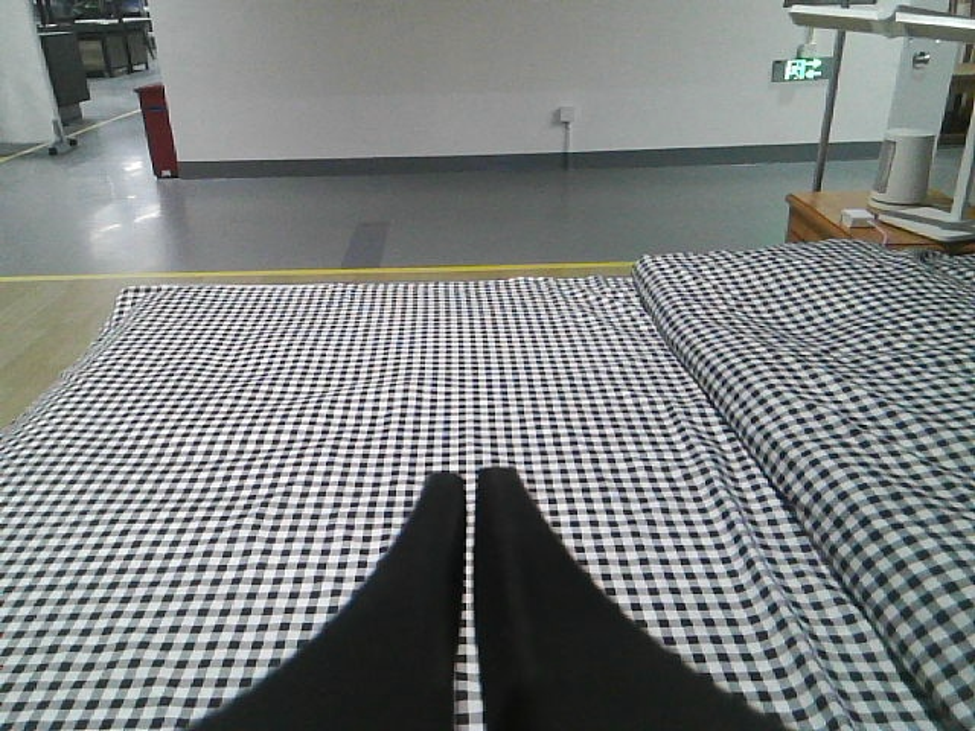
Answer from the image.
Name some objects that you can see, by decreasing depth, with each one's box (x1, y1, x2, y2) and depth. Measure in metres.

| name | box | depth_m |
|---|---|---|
| brown wooden table | [786, 190, 975, 254] | 1.878 |
| white cylindrical object | [870, 128, 935, 206] | 1.797 |

